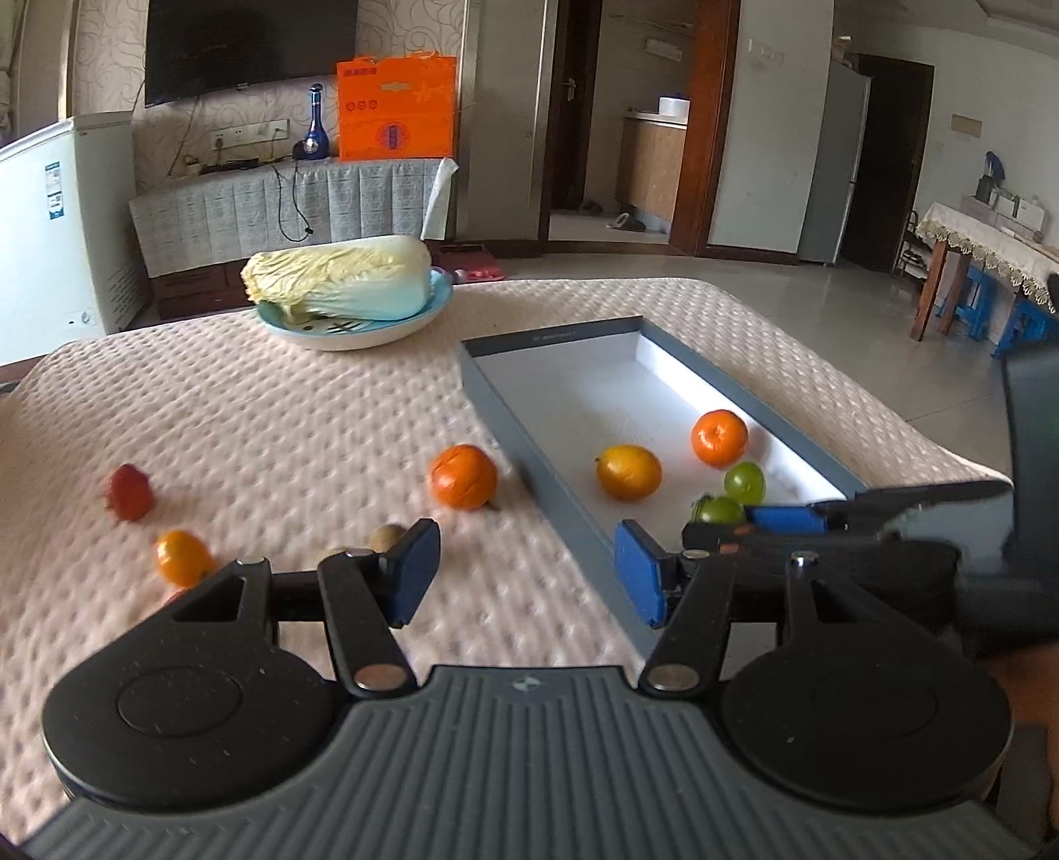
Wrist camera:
Question: If the wrist camera were aimed at the blue bottle at (314,147), which way should it pan to aim at the orange fruit at (627,470), right or left?
Answer: Right.

Question: Trimming the picture from its right side, which would disappear sooner: the orange fruit at (627,470) or the red fruit at (130,497)?
Answer: The orange fruit.

Question: Reading the photo right to left like a line of Arabic text, do you come to the red fruit at (130,497) after or before the photo's centre?
Answer: After.

Question: A helper must lay a rope straight from the camera to one object. Which requires the shortest rope, the red fruit at (130,497) or the blue bottle at (314,147)?
Answer: The red fruit.

Question: Sweeping a ruler's edge bottom-to-top across the picture, which object does it meet first, the blue bottle at (314,147) or the orange fruit at (627,470)?
Answer: The orange fruit.

Question: Suppose you list the objects from nearest to farthest relative to the camera. Is the orange fruit at (627,470) listed later than the blue bottle at (314,147)?
Answer: No.

